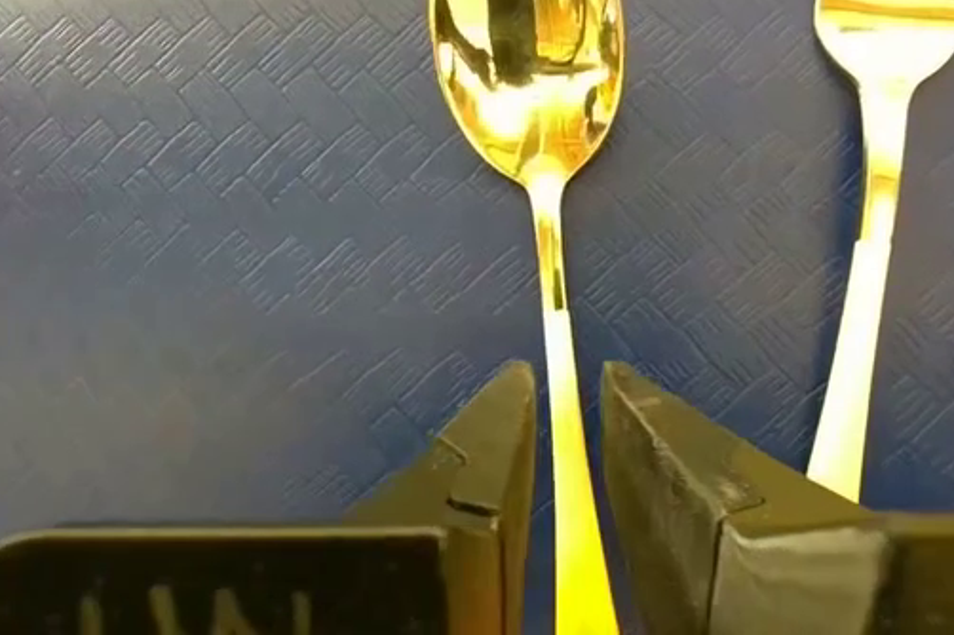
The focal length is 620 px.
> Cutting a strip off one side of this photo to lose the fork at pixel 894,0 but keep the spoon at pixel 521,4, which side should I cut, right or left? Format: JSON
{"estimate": "right"}
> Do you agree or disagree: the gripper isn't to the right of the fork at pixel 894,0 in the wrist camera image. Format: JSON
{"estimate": "agree"}
